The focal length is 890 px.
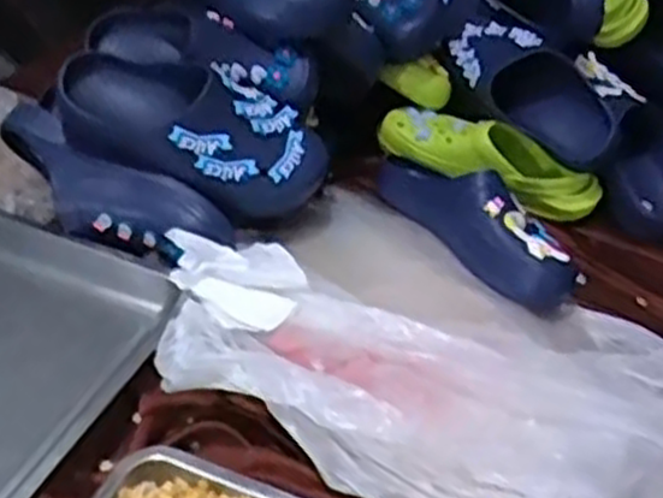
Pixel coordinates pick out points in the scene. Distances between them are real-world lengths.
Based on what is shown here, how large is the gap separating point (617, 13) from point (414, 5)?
0.291m

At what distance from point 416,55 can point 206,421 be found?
1.950ft

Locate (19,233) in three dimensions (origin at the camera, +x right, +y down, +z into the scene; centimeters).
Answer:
(-34.2, -1.6, 98.1)

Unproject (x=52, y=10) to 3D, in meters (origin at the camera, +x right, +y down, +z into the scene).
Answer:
(-0.547, -0.468, 1.754)

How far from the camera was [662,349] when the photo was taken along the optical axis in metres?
0.964

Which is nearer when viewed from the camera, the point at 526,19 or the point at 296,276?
the point at 296,276

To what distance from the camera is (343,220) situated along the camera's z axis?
100.4cm

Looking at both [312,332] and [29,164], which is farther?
[29,164]

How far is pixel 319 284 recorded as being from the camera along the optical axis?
0.900 metres

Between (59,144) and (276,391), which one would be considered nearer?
(276,391)

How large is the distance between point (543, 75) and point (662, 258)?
267 millimetres

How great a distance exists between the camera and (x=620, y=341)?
97.3cm

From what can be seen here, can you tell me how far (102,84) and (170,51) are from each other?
0.119 metres

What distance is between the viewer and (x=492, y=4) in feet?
4.024

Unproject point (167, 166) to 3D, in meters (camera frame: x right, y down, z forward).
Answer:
(-0.173, -0.087, 0.941)

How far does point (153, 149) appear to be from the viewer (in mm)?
947

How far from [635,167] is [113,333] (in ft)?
2.218

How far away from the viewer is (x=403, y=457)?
2.501ft

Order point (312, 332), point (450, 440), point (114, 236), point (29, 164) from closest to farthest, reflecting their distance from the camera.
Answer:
point (450, 440) < point (312, 332) < point (114, 236) < point (29, 164)

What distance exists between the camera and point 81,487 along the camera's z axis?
753mm

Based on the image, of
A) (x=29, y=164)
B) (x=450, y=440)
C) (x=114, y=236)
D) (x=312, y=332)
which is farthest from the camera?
(x=29, y=164)

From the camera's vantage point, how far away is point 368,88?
113.5cm

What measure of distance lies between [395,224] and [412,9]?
12.20 inches
